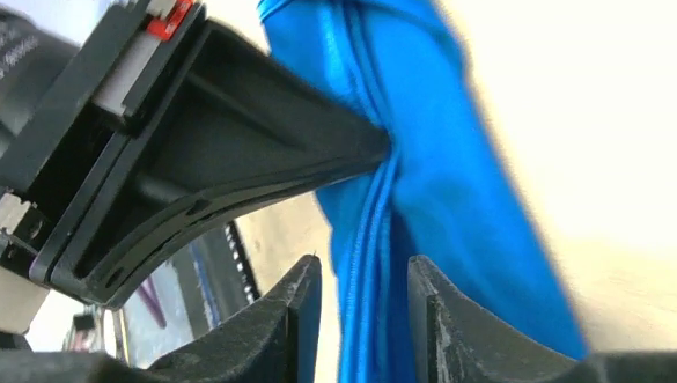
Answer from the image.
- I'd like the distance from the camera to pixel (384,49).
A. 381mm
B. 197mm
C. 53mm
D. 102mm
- B
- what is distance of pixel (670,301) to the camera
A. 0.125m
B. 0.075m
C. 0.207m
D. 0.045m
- A
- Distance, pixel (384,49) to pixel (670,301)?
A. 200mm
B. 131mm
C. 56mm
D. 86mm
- B
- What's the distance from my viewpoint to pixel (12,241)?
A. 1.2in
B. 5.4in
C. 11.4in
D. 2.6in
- B
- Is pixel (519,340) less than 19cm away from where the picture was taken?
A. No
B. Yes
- B
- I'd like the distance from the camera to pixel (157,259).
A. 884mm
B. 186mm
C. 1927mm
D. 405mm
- B
